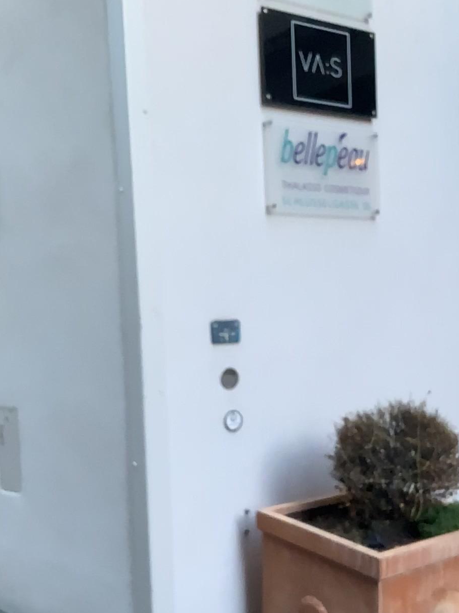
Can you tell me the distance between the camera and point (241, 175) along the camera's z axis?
2.70 m

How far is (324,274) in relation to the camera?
113 inches

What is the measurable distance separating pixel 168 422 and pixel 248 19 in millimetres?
1328

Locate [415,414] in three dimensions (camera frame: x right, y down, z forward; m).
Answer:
(0.55, 0.32, 2.40)

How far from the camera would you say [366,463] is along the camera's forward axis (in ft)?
7.69

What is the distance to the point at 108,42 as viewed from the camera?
98.9 inches

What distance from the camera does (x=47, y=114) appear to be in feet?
9.15

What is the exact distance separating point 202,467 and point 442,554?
78 centimetres

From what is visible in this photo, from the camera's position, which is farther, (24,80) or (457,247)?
(457,247)

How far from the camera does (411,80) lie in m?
3.14

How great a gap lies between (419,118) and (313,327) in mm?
960

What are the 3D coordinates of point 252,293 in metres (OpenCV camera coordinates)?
(0.08, -0.04, 2.70)

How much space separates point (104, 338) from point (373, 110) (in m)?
1.29

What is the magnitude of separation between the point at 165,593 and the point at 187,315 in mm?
853

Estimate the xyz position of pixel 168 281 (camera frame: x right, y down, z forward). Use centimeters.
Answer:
(-18, -7, 252)

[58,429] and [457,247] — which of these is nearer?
[58,429]

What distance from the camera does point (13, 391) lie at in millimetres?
3014

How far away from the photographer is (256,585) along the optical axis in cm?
258

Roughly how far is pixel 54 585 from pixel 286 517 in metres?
0.89

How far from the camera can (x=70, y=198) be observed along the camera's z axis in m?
2.72
